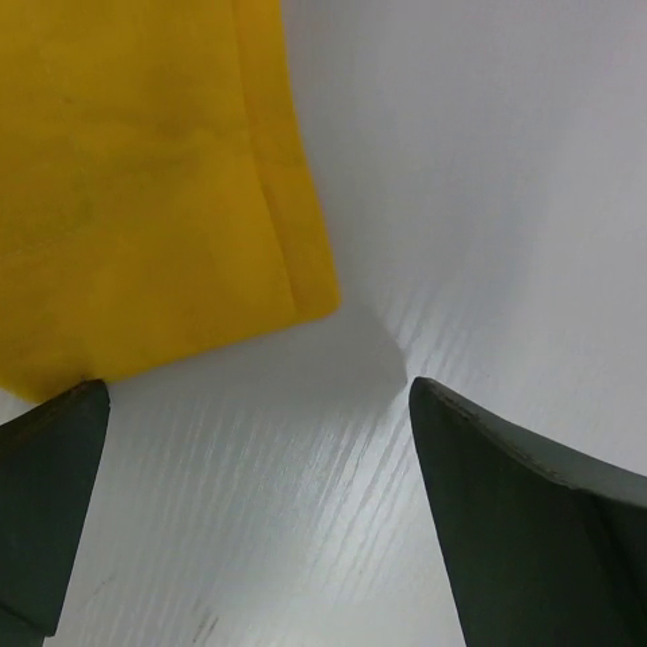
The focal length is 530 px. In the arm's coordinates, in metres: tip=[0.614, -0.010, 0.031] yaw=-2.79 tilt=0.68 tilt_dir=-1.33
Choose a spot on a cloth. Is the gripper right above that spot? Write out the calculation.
Cloth: at (65, 194)
Where the gripper would land: (256, 388)
Offset right in the picture ~ -0.049 m
Offset up in the picture ~ 0.054 m
Picture right, in the arm's axes = (cos(yaw), sin(yaw)) = (cos(-2.79), sin(-2.79)) = (-0.939, -0.344)
Picture up, in the arm's axes = (-sin(yaw), cos(yaw)) = (0.344, -0.939)
Move = offset right * picture right + offset up * picture up = -0.049 * (-0.939, -0.344) + 0.054 * (0.344, -0.939) = (0.065, -0.034) m
Goal = tip + move = (0.614, -0.010) + (0.065, -0.034) = (0.679, -0.044) m
Distance to move = sqrt(0.065**2 + (-0.034)**2) = 0.073 m
Lined up (within 0.02 m)? 0.073 >= 0.02, so no
